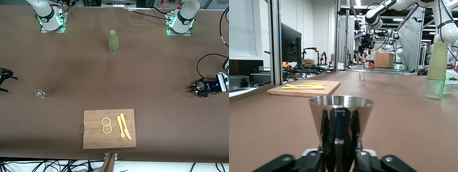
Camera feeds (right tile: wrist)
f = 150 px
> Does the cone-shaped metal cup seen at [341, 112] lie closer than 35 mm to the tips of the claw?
no
